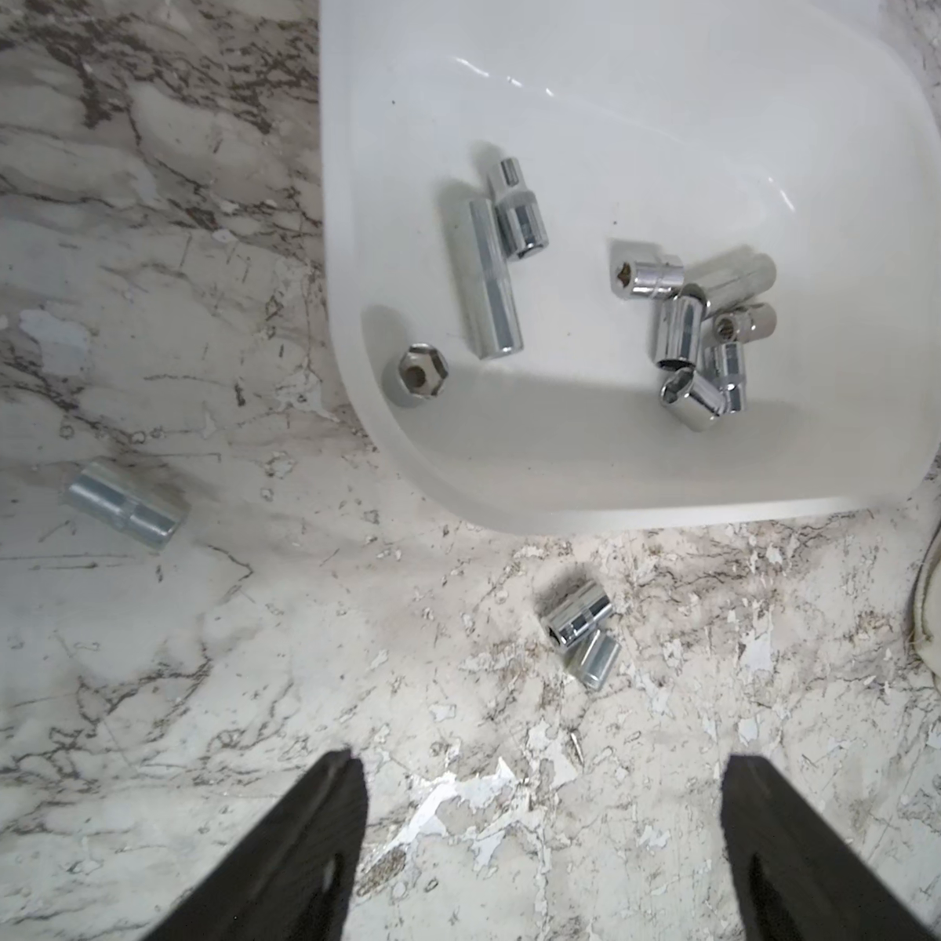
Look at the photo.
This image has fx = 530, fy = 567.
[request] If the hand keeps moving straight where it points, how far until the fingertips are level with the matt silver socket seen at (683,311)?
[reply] 6 in.
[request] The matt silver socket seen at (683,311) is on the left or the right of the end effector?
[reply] Right.
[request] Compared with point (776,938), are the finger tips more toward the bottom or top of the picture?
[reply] Top.
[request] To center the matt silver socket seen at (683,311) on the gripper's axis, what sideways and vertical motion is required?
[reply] Right by 2 in and up by 2 in.
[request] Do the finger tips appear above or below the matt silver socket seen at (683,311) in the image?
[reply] Below.
